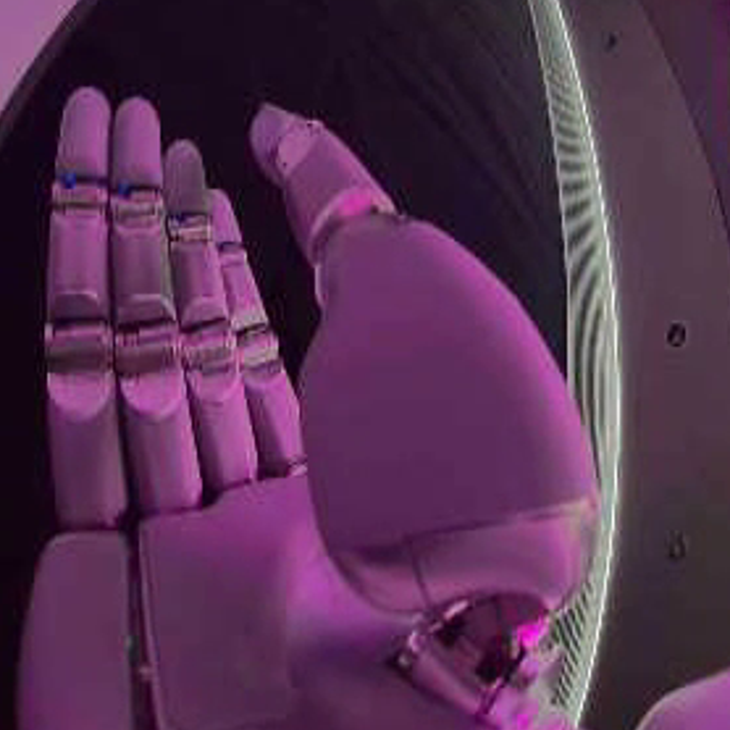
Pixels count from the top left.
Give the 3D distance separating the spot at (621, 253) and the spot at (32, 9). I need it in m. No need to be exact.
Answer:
Straight line: 2.0 m.
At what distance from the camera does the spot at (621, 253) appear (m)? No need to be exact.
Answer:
It's 1.5 m away.
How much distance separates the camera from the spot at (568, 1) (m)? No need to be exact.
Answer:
Around 1.8 m.
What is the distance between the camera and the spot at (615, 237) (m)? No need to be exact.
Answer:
That's 1.5 m.
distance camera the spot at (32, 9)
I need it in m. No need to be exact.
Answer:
The spot at (32, 9) sits about 0.1 m away.
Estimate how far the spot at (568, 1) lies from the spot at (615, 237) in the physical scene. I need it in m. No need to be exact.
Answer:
The distance is about 1.6 m.
